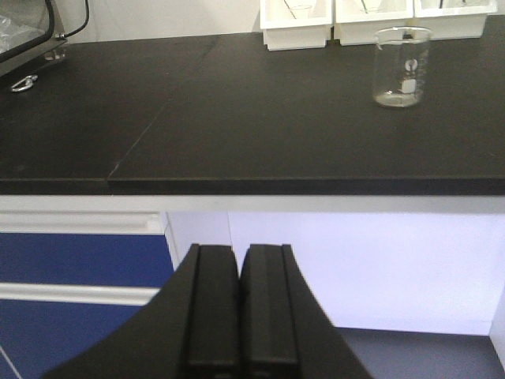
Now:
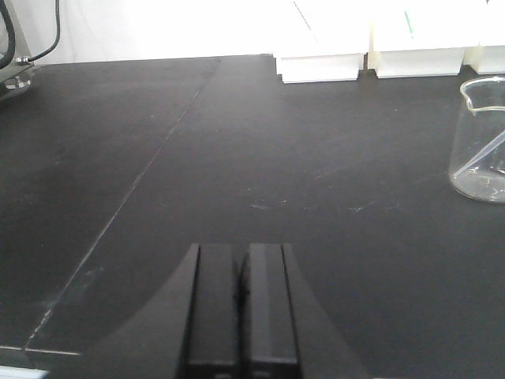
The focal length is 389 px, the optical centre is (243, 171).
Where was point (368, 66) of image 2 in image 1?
[334, 37]
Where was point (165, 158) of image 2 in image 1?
[180, 97]
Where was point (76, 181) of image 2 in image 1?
[119, 111]
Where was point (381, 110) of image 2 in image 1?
[339, 64]
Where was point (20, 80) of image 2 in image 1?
[56, 53]
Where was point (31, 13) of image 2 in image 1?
[62, 0]
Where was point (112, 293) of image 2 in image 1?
[156, 157]
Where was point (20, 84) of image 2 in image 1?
[56, 57]
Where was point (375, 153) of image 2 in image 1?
[329, 88]
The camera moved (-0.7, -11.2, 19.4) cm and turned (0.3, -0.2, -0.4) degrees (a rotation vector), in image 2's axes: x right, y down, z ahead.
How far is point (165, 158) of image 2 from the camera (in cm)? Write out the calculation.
In image 1: (180, 97)
Lens distortion: small
With the camera's turn undone = (180, 97) rotated by (-0.3, 0.2, 0.4) degrees = (182, 99)
Disparity in y = 99 − 158 = -59 px
Pixels from centre = 99 − 171 = -72 px
Depth = (focal length × move down − pixels from centre × move ahead) / disparity = (389 × (-11.2) − (-72) × 19.4) / (-59) = (-4356.8 − (-1396.8)) / (-59) = -2960 / (-59) = 50.2 cm
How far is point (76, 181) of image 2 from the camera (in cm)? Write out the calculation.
In image 1: (119, 111)
Lens distortion: small
With the camera's turn undone = (119, 111) rotated by (-0.3, 0.2, 0.4) degrees = (121, 112)
Disparity in y = 112 − 181 = -69 px
Pixels from centre = 112 − 171 = -59 px
Depth = (focal length × move down − pixels from centre × move ahead) / disparity = (389 × (-11.2) − (-59) × 19.4) / (-69) = (-4356.8 − (-1144.6)) / (-69) = -3212.2 / (-69) = 46.6 cm
